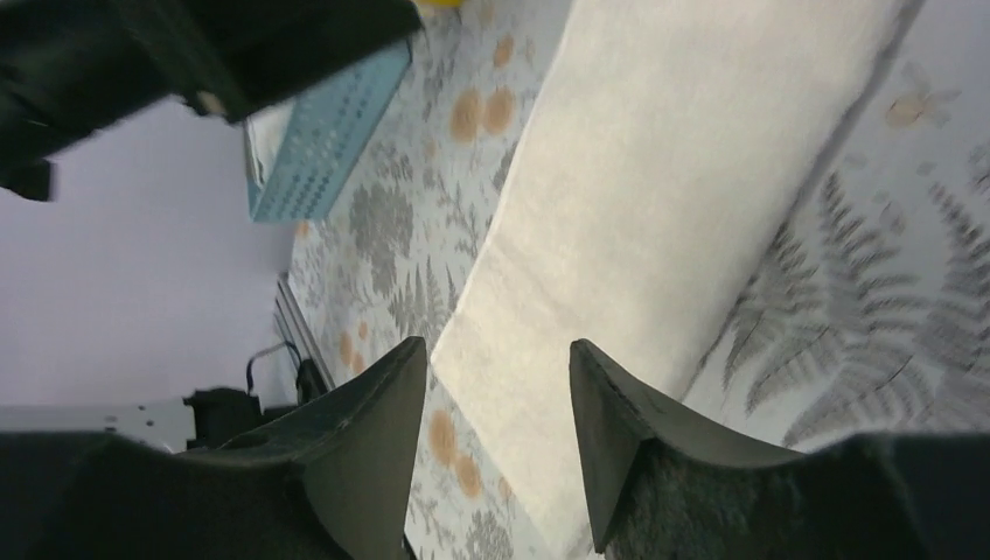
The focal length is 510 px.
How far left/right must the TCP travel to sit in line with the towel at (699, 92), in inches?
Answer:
3.3 to the right
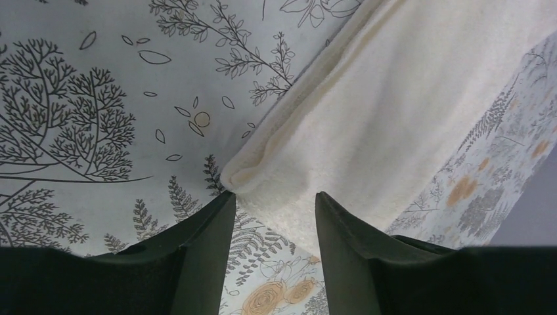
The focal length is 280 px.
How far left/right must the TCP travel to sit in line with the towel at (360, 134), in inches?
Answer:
2.1 to the right
